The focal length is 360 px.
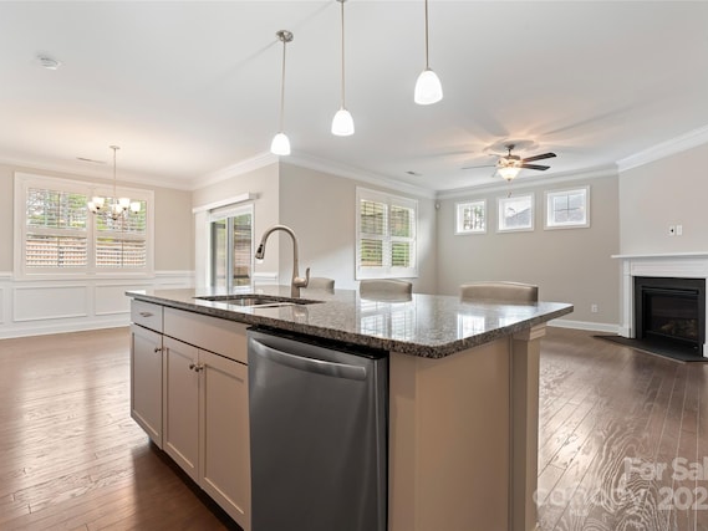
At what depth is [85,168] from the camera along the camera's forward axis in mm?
5893

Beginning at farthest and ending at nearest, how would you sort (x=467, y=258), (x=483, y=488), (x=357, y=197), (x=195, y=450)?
(x=467, y=258)
(x=357, y=197)
(x=195, y=450)
(x=483, y=488)

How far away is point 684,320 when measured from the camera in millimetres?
4717

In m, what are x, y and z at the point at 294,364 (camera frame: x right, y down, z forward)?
(-0.18, 0.30, 1.09)

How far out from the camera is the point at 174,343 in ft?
5.93

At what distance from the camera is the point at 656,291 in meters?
5.01

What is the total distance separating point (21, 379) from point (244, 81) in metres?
3.46

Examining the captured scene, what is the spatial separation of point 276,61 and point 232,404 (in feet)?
8.52

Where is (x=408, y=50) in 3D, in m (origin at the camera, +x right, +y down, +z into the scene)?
(0.41, -1.60, 2.70)

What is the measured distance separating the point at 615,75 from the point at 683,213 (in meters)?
2.69

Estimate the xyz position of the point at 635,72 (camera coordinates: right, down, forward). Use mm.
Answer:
(2364, -1622, 3050)

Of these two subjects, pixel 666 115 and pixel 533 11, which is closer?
pixel 533 11

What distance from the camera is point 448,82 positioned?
10.5 ft

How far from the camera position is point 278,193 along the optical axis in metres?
5.11

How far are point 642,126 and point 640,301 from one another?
99.0 inches

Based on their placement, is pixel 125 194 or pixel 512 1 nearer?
pixel 512 1

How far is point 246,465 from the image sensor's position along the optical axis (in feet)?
4.41

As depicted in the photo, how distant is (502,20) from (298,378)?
2599 millimetres

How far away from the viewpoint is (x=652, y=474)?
1.91 metres

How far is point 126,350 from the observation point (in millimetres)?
4589

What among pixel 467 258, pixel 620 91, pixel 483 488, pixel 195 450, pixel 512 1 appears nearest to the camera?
pixel 483 488

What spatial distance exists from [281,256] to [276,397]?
13.5 ft
